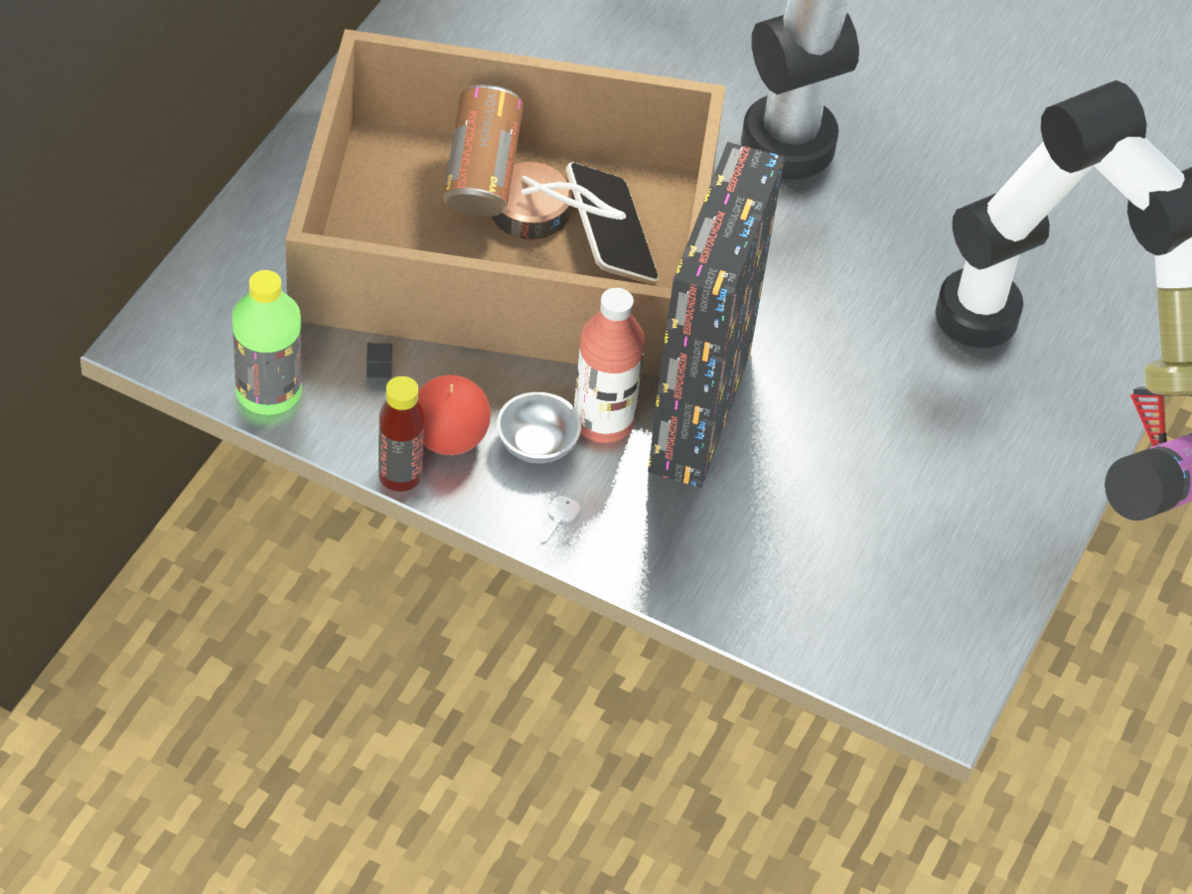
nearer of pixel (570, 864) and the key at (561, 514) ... key at (561, 514)
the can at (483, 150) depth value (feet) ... 9.6
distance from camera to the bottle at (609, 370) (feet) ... 9.0
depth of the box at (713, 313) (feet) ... 8.6
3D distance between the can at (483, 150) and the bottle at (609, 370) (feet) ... 1.0
